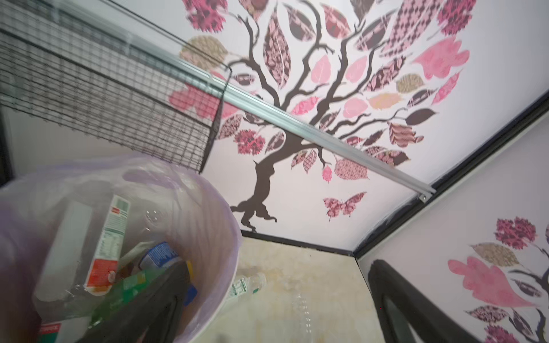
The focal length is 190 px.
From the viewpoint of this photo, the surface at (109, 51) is 339 millimeters away.
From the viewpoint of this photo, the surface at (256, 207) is 681 millimeters away.
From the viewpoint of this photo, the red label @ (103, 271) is 247 millimeters away.
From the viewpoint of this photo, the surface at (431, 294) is 671 millimeters away.
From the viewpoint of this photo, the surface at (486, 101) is 552 millimeters away.
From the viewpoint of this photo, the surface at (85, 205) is 293 millimeters away.
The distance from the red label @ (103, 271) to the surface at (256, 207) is 458 millimeters.
